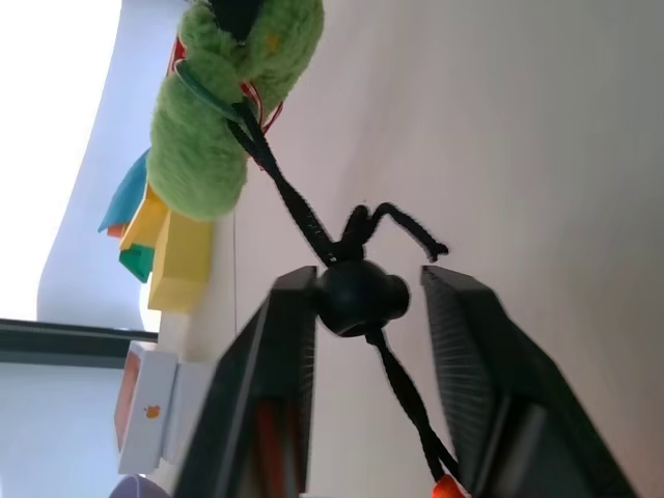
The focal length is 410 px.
### Could you estimate how far the spot at pixel (242, 42) is from the camera?
approximately 11.2 centimeters

### Pick the farther one: the spot at pixel (615, 277) or the spot at pixel (380, 70).
the spot at pixel (380, 70)

### What's the camera's distance to the spot at pixel (368, 295)?
approximately 8.9 centimeters

### The spot at pixel (162, 114) vs the spot at pixel (185, 294), which is nearer the lens?
the spot at pixel (162, 114)

### In this picture, how far from the camera is the spot at pixel (400, 84)?
approximately 18.4 centimeters

### From the spot at pixel (242, 42), how far is the spot at pixel (380, 70)?
approximately 10.8 centimeters

